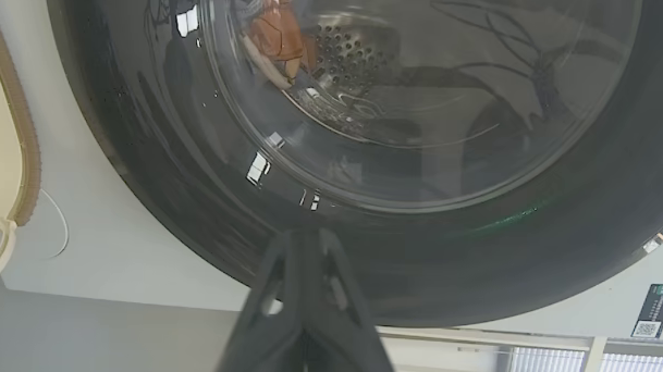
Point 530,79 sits 0.381 m from the camera.
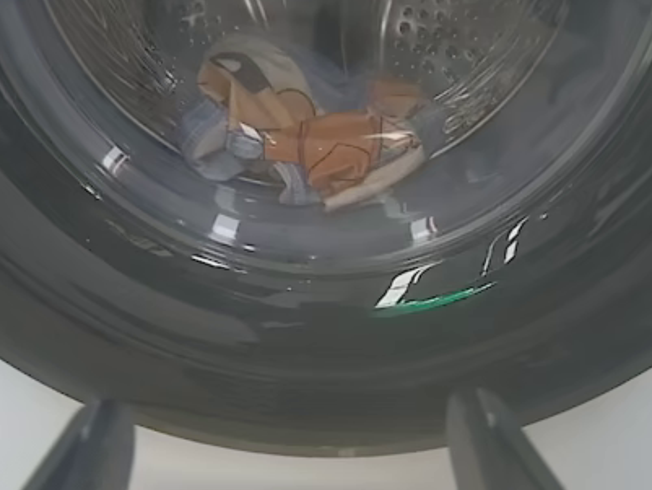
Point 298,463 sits 0.467 m from the camera.
